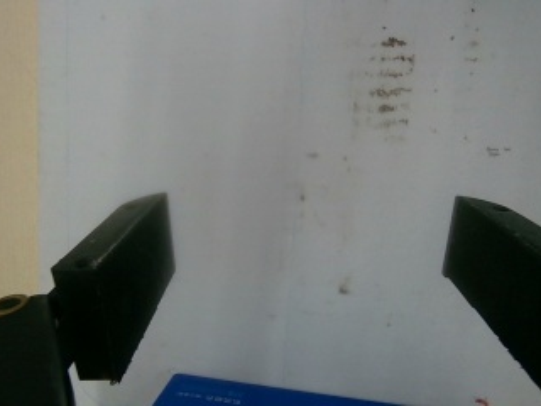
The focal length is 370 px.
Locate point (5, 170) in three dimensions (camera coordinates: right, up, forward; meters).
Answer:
(-0.210, 0.026, 0.290)

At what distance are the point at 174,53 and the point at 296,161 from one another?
0.391ft

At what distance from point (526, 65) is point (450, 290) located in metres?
0.164

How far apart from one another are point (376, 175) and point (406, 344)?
5.08 inches

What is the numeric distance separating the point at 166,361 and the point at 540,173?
0.311m

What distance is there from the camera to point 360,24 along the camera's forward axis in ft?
0.833

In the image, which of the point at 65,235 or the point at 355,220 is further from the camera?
the point at 65,235

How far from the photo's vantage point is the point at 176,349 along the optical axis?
0.291 m

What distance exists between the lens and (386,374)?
277 millimetres

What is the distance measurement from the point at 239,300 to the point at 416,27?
0.234m

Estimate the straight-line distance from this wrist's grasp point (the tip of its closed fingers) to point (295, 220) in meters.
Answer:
0.159

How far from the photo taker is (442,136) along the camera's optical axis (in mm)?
256

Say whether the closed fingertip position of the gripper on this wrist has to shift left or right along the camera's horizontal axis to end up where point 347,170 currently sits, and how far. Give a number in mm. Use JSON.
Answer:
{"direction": "right", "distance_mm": 45}

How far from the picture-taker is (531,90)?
248 mm

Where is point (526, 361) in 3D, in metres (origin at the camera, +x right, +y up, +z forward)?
(0.054, -0.034, 0.077)

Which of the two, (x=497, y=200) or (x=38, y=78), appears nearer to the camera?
(x=497, y=200)

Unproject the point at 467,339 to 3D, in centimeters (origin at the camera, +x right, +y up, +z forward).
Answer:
(14.6, -10.1, 26.9)

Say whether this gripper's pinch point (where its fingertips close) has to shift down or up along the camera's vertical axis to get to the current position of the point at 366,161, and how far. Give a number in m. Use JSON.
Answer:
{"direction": "up", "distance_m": 0.037}

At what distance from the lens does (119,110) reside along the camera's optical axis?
27.7cm

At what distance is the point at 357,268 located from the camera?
27.1 cm

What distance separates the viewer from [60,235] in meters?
0.291

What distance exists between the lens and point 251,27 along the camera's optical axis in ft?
0.857

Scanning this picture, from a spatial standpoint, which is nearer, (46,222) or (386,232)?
(386,232)

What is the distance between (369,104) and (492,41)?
9.1 cm

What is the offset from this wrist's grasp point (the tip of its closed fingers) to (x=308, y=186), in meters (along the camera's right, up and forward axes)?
(0.018, 0.019, 0.155)
